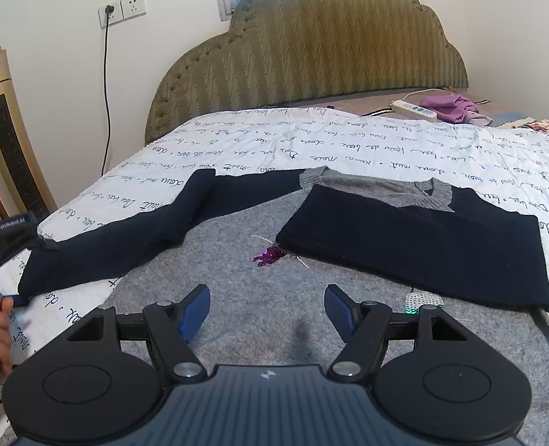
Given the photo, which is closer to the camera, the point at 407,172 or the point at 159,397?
the point at 159,397

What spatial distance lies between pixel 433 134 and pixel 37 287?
2.446ft

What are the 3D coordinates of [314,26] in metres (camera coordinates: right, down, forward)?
(0.170, -0.803, 0.889)

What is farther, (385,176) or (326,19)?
(326,19)

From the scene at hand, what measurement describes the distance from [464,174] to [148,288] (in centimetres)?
46.4

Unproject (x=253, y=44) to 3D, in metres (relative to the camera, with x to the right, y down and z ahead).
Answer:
(-0.072, -0.659, 0.845)

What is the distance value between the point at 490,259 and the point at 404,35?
1435 millimetres

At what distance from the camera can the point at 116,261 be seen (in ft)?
0.862

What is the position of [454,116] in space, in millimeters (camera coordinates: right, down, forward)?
(607, -360, 715)

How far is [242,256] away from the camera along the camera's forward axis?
0.259 meters

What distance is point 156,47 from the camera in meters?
0.741

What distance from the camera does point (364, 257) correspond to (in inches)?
8.87

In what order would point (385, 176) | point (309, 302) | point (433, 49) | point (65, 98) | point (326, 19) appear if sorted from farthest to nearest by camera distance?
point (433, 49), point (326, 19), point (65, 98), point (385, 176), point (309, 302)

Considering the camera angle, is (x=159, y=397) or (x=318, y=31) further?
(x=318, y=31)

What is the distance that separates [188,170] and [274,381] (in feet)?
1.483

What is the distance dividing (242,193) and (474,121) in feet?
2.724

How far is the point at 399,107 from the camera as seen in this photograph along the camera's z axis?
80.3 cm

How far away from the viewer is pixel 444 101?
76.4 centimetres

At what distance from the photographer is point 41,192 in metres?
0.604

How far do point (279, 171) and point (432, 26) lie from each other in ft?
5.350

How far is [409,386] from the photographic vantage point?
4.7 centimetres

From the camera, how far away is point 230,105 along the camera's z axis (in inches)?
36.50

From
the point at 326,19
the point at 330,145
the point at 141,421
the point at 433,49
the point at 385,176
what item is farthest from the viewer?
the point at 433,49
